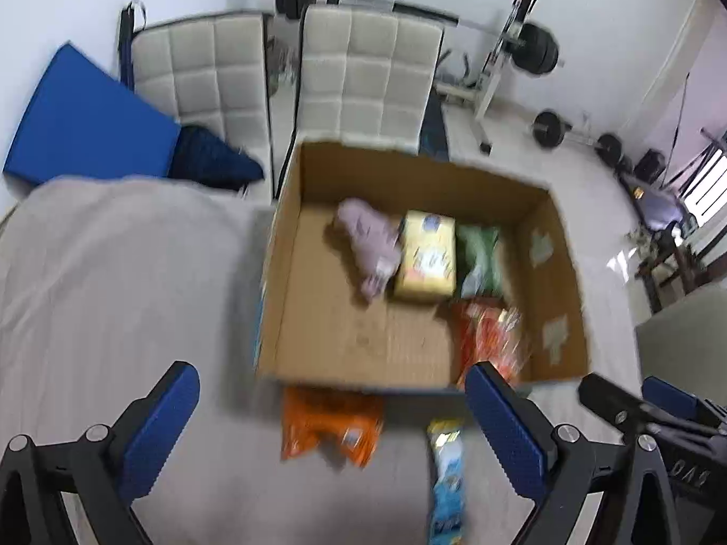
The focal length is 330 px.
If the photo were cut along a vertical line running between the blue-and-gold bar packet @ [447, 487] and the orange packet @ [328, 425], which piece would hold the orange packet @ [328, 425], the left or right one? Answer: left
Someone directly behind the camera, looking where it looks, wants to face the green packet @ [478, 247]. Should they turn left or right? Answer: right
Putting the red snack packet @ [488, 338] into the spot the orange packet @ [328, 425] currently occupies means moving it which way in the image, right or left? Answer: left
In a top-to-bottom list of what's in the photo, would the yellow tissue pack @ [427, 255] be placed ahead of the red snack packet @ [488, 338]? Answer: yes
